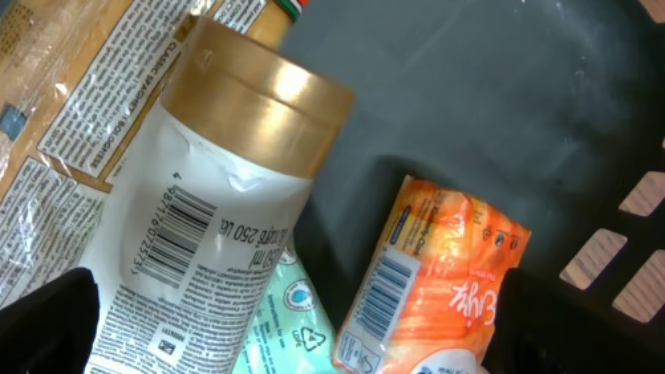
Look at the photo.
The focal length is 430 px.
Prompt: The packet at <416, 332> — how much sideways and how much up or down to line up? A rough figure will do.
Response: Right: 2 inches, down: 2 inches

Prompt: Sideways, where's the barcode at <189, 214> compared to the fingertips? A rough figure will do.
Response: Left: 1 inch

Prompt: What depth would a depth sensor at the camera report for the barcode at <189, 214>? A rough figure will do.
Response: ~4 inches

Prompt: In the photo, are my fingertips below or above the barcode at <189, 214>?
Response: Below

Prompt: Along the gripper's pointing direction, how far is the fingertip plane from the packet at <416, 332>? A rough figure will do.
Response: ~1 inch

